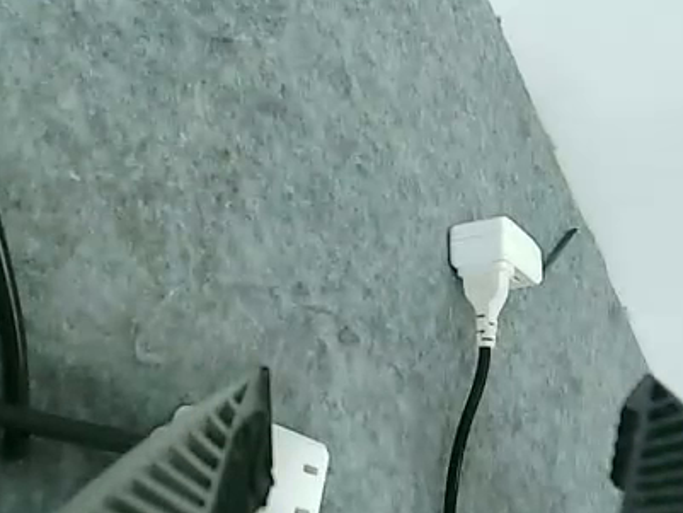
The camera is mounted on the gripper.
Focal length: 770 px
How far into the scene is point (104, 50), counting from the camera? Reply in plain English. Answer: 20.5 centimetres, roughly.
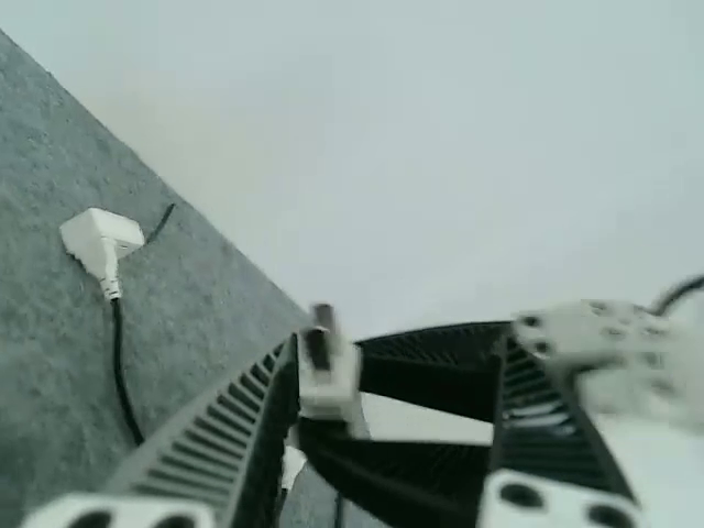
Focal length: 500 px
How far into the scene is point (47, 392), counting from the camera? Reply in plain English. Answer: 24.9 centimetres, roughly.
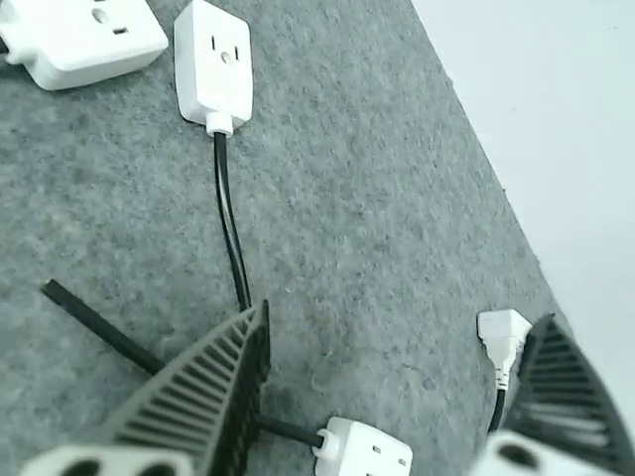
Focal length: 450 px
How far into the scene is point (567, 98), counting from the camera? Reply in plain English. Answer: 38.3 centimetres, roughly.
